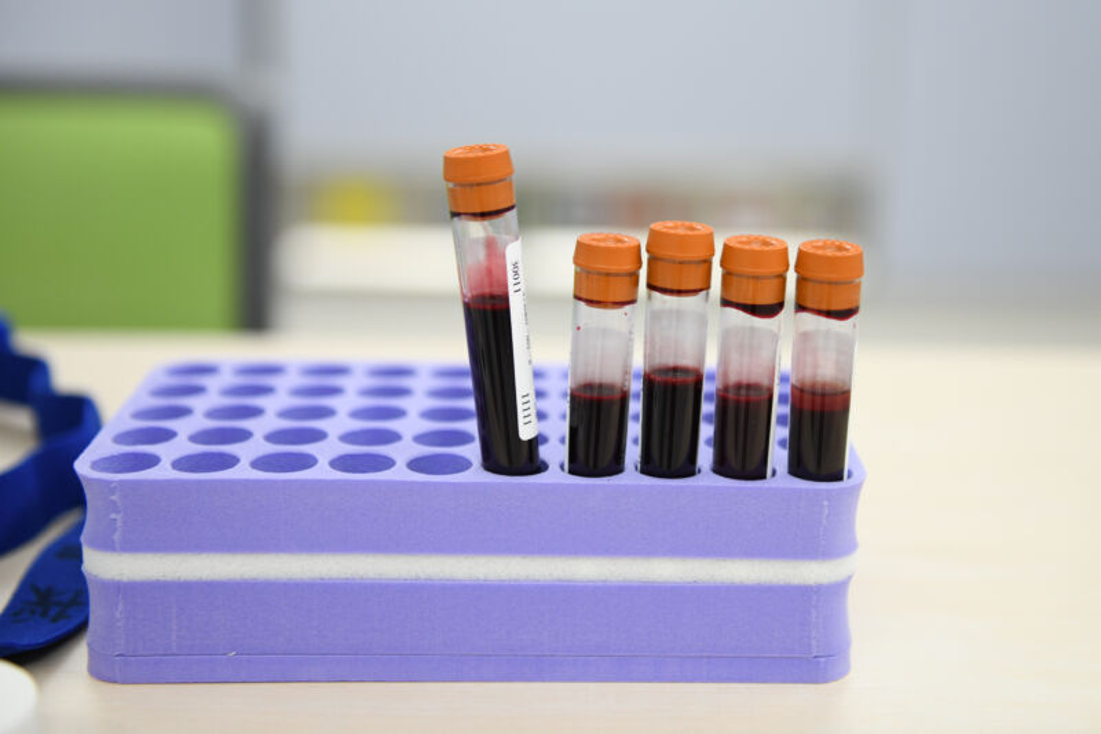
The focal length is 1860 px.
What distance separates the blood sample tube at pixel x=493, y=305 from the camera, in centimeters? 42.9
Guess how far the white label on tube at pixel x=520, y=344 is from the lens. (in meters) 0.433
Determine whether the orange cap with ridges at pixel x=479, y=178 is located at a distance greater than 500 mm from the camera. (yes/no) No
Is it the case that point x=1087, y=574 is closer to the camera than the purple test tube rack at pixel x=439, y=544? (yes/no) No
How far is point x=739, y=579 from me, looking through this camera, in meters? 0.430
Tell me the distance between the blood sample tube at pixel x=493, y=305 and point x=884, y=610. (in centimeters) 13.1
